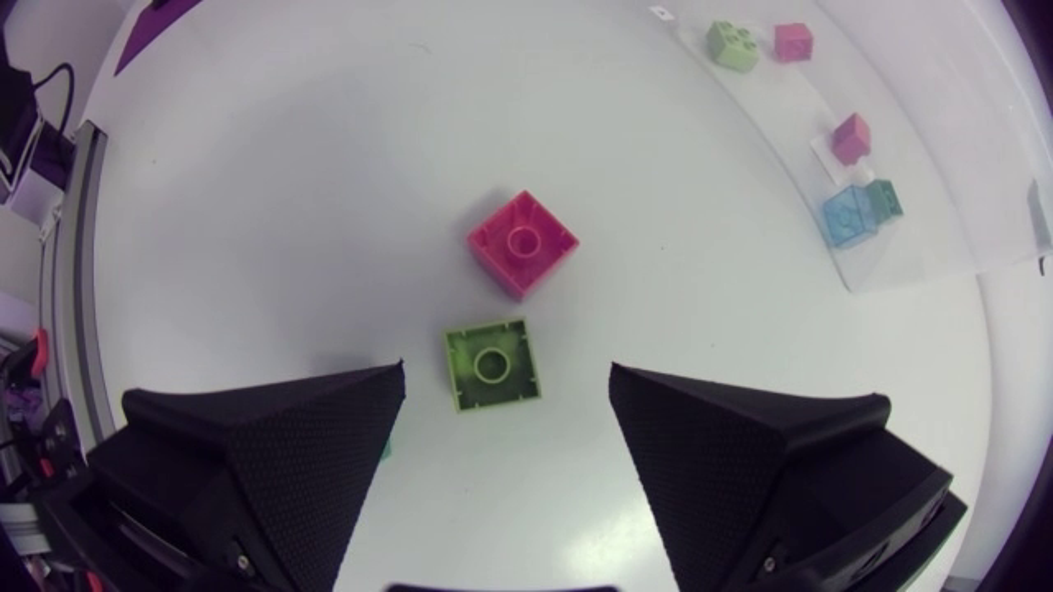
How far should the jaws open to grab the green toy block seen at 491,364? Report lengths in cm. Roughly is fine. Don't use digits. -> three centimetres
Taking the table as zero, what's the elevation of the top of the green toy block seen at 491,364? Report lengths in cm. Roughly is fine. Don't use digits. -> two centimetres
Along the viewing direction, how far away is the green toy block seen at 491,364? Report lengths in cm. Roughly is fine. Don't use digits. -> fourteen centimetres
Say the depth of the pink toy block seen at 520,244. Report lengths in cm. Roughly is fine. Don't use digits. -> fifteen centimetres
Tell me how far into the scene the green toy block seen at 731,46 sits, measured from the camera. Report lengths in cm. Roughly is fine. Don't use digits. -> nineteen centimetres
